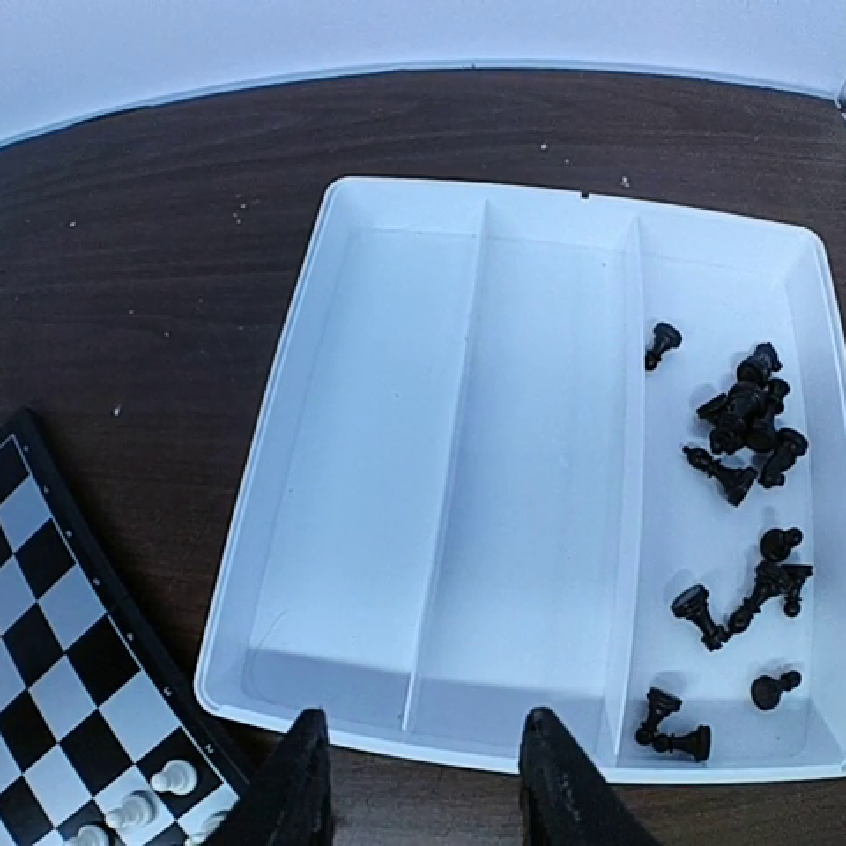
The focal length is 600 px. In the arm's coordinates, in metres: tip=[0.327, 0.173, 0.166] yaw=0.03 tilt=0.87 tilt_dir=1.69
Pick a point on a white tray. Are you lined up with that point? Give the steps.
White tray: at (474, 519)
Where the gripper would land if lowered straight down: (465, 707)
Error right in the picture ≈ 0.007 m
Error up in the picture ≈ 0.083 m
Picture right, in the arm's axes = (cos(yaw), sin(yaw)) = (cos(0.03), sin(0.03)) = (1.000, 0.030)
Picture up, in the arm's axes = (-sin(yaw), cos(yaw)) = (-0.030, 1.000)
Move = error right · picture right + error up · picture up = 0.007 · (1.000, 0.030) + 0.083 · (-0.030, 1.000) = (0.005, 0.083) m
New position = tip + move = (0.327, 0.173) + (0.005, 0.083) = (0.332, 0.256) m
Length of the move = √(0.005² + 0.083²) = 0.083 m
Lined up (within 0.02 m)? 0.083 ≥ 0.02, so no
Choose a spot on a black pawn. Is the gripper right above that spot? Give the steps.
Black pawn: at (765, 688)
Where the gripper would land if lowered straight down: (465, 707)
Error right in the picture ≈ 0.130 m
Error up in the picture ≈ -0.006 m (measured parallel to the ground, though from here the point appears above the landing spot)
Picture right, in the arm's axes = (cos(yaw), sin(yaw)) = (cos(0.03), sin(0.03)) = (1.000, 0.030)
Picture up, in the arm's axes = (-sin(yaw), cos(yaw)) = (-0.030, 1.000)
Move = error right · picture right + error up · picture up = 0.130 · (1.000, 0.030) + (-0.006) · (-0.030, 1.000) = (0.130, -0.002) m
New position = tip + move = (0.327, 0.173) + (0.130, -0.002) = (0.457, 0.171) m
Length of the move = √(0.130² + (-0.002)²) = 0.130 m
Lined up (within 0.02 m)? 0.130 ≥ 0.02, so no
